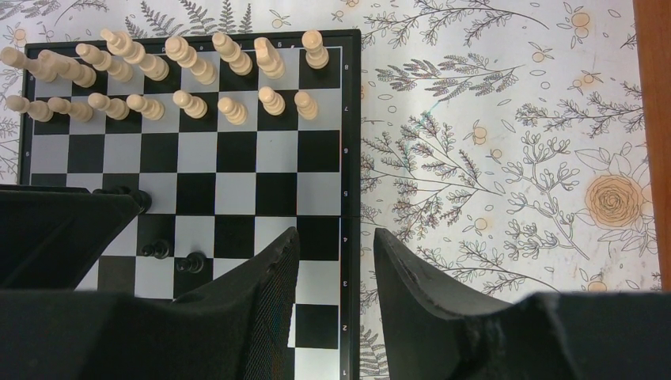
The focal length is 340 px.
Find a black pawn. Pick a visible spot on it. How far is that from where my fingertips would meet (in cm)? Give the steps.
Where the fingertips would meet: at (336, 236), depth ≈ 14.9 cm
Black pawn: at (189, 264), depth ≈ 24.2 cm
Ahead = object depth - fingertip depth = 24.2 - 14.9 = 9.3 cm
Right of the fingertips ≈ -10.5 cm
Down from the fingertips ≈ 3.2 cm
Distance = √(ahead² + right² + down²) = √(9.3² + (-10.5)² + 3.2²) = 14.4 cm
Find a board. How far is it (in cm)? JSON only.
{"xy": [248, 180], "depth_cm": 25.9}
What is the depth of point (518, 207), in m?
0.256
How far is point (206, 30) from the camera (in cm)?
28.8
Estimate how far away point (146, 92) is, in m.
0.271
